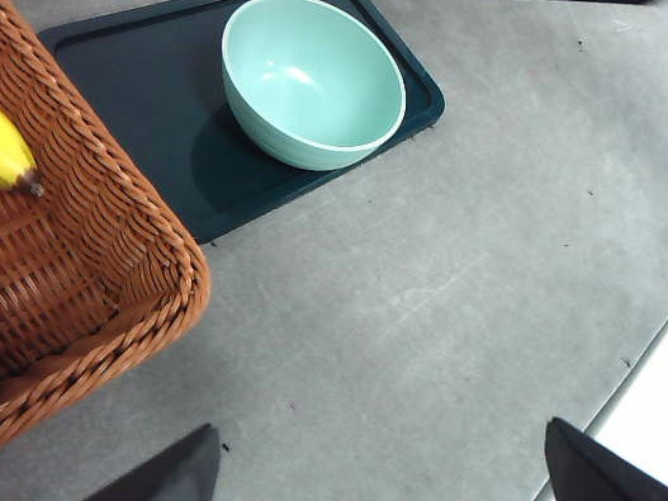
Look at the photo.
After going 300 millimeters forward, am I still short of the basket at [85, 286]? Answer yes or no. no
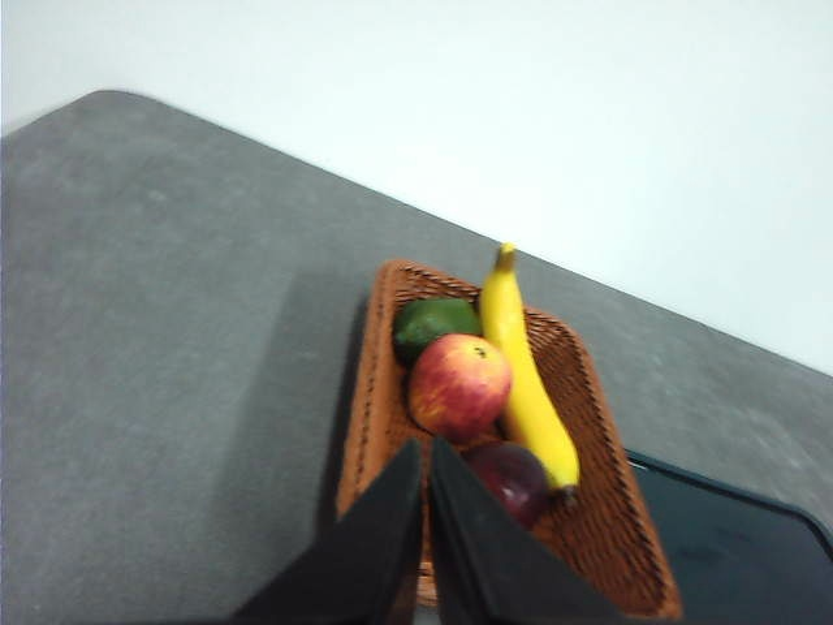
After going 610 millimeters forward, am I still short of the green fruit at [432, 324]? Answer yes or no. no
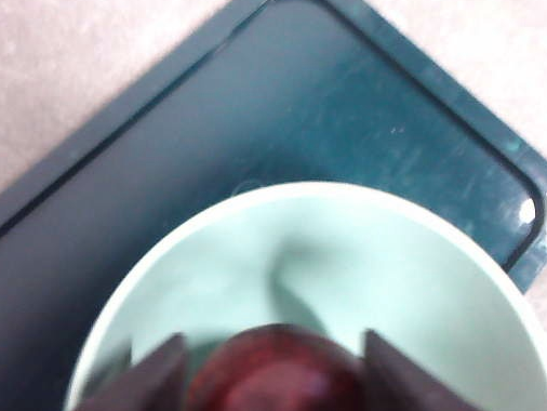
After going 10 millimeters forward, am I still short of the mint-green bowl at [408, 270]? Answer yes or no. yes
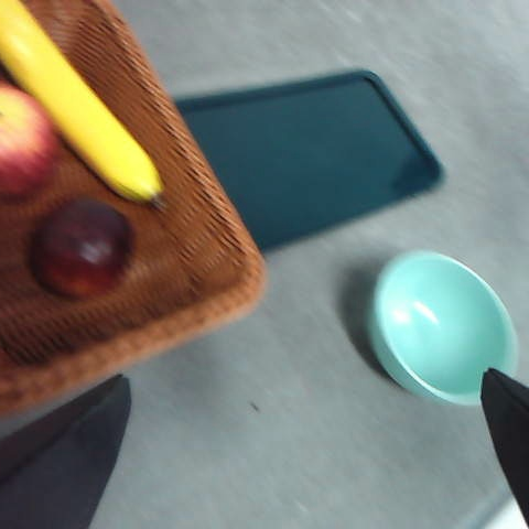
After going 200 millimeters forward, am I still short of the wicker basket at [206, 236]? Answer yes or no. yes
